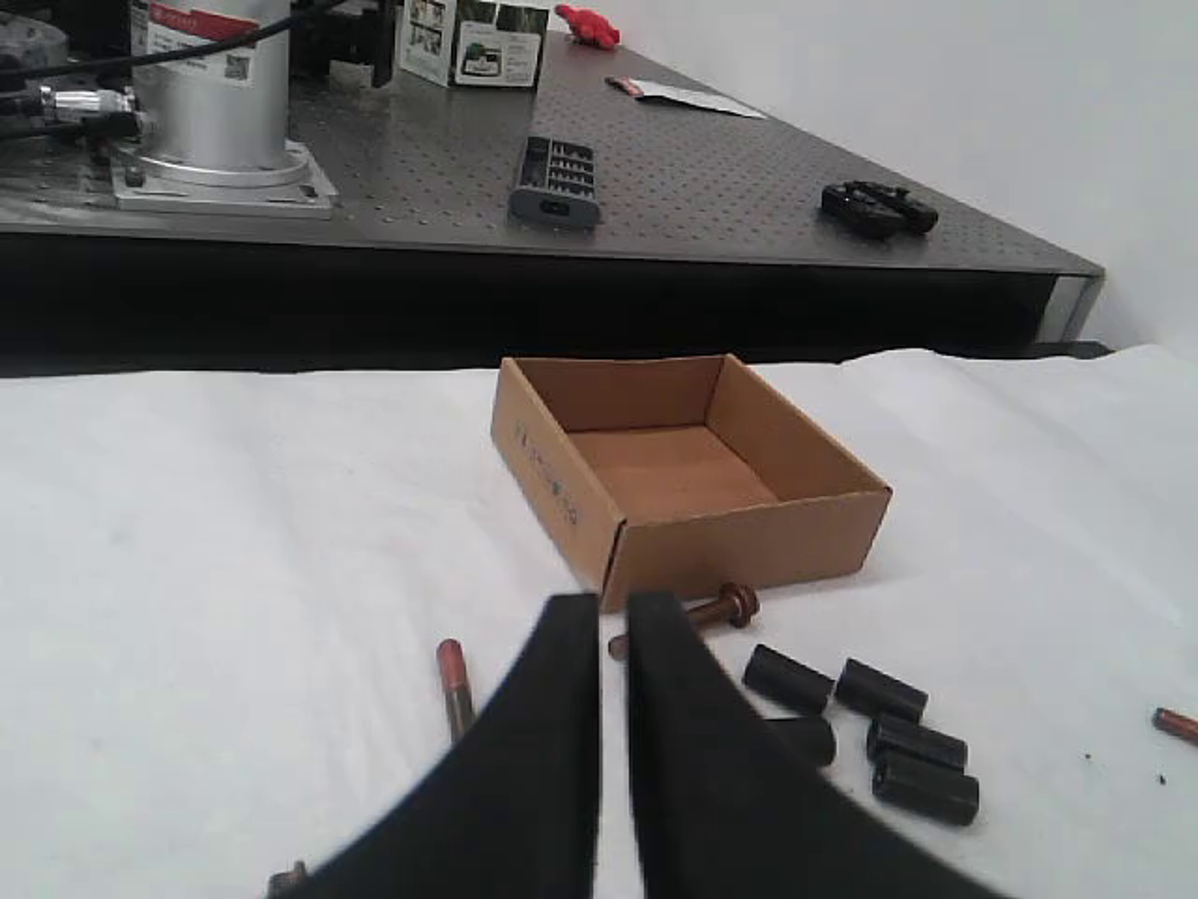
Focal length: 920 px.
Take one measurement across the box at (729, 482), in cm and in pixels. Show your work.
True size ≈ 17.6 cm
Edges: (521, 484), (881, 481)
Size in the image = √((881 - 521)² + (484 - 481)²) = 360 px
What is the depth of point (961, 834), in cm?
33.5
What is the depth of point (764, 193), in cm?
89.8
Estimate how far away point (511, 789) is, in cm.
7.4
